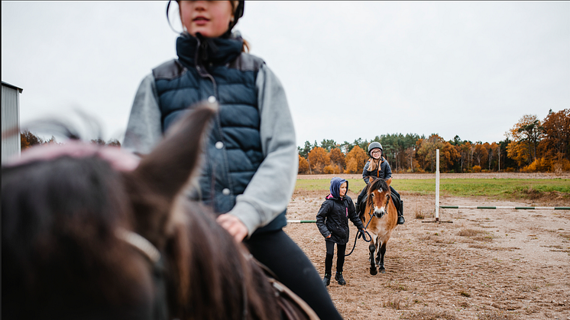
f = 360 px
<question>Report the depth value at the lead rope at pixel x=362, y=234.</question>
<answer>464.9 centimeters</answer>
